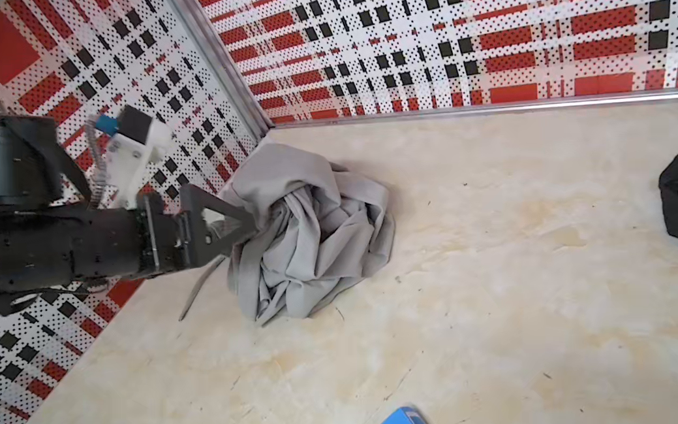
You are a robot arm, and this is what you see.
Say how much deeper the spot at pixel column 81, row 291 sits than the spot at pixel column 190, row 247. 0.344 m
Depth of the spot at pixel column 196, row 366 from the viewer? 0.524 m
What is the distance between the camera and the spot at pixel column 39, row 121? 0.328 m
Is the separation between the spot at pixel column 485, row 322 and the camera under 0.3 m? True or false? false
If you measured straight from the spot at pixel column 485, row 322 to the spot at pixel column 190, row 247 with a ruler, what would you get? 0.271 m
Depth reading at the spot at pixel column 549, row 199? 0.467 m
How far from the camera would you say the spot at pixel column 503, row 258 is? 0.439 m
